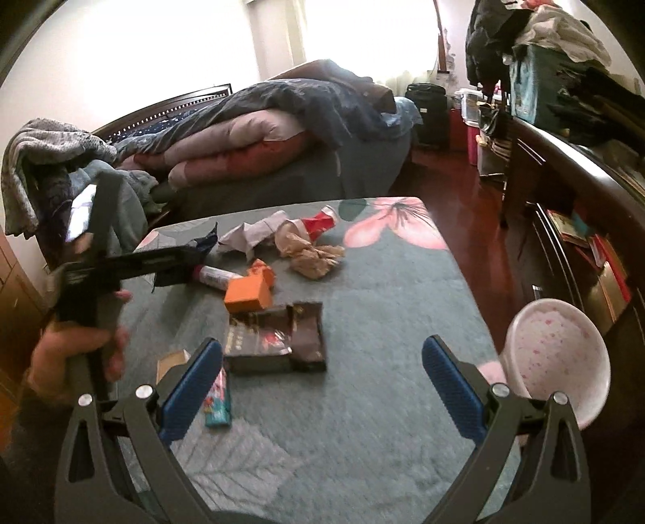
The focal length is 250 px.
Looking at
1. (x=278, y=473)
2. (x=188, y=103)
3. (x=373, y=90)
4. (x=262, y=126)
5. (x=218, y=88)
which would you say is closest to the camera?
(x=278, y=473)

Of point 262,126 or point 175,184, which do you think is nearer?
point 262,126

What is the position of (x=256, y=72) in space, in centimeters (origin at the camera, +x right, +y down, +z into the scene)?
(-94.8, -274.8, 258.3)

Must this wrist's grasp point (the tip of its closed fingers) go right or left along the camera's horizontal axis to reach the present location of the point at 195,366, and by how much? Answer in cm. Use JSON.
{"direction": "left", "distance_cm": 4.9}

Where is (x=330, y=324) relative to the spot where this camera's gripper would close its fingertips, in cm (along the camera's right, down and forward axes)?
(0.5, 1.6, 9.7)

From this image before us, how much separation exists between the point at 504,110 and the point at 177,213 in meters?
1.837

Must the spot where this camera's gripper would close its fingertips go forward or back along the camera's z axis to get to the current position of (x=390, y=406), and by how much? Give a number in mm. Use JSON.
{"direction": "forward", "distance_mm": 29}

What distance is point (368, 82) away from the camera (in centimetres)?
71.9

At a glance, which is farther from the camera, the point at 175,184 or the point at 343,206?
the point at 175,184

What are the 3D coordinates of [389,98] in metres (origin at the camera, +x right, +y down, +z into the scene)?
(0.258, -0.662, 0.780)

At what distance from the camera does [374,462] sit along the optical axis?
0.127m

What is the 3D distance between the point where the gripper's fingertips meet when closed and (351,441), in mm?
88

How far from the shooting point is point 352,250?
306 mm

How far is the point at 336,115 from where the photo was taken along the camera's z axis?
0.491 m

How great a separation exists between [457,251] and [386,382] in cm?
111.2

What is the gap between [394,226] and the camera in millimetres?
336

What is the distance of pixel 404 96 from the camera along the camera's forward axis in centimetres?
208.7

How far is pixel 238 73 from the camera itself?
92.64 inches

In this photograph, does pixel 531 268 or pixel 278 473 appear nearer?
pixel 278 473

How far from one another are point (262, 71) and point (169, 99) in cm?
155.5

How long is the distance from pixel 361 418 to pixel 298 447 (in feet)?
0.168

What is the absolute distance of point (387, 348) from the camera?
0.197 m

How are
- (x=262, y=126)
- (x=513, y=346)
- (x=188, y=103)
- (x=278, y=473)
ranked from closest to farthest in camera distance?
(x=278, y=473) < (x=513, y=346) < (x=262, y=126) < (x=188, y=103)

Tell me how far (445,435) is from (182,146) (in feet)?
3.019

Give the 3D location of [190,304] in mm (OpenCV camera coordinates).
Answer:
(-163, 45, 271)

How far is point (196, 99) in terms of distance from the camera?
6.482 ft

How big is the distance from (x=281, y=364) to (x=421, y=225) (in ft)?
0.870
